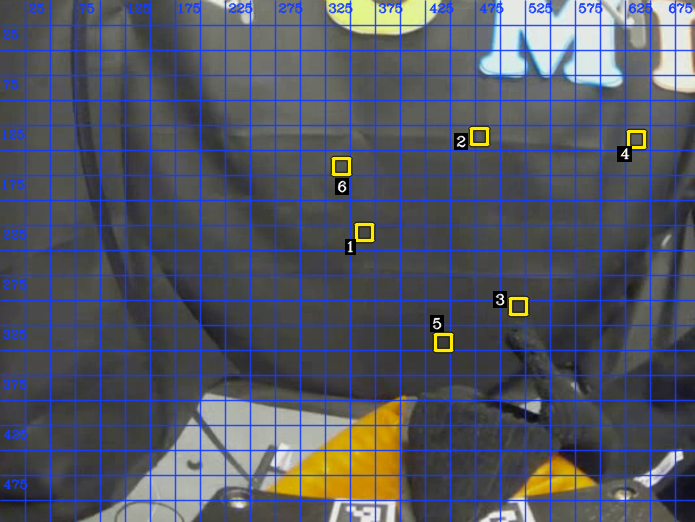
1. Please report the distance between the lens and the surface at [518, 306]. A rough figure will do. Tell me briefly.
Around 41 centimeters.
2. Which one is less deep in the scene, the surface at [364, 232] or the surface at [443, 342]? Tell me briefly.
The surface at [364, 232].
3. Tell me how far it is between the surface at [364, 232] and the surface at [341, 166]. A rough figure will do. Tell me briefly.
Estimated: 7 centimeters.
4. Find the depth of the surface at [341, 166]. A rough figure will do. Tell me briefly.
Depth: 35 centimeters.
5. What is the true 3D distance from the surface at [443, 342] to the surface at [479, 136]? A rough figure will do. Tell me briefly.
Best guess: 26 centimeters.
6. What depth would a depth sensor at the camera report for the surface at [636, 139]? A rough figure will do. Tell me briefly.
The depth is 28 centimeters.
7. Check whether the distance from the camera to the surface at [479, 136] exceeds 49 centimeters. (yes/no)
no
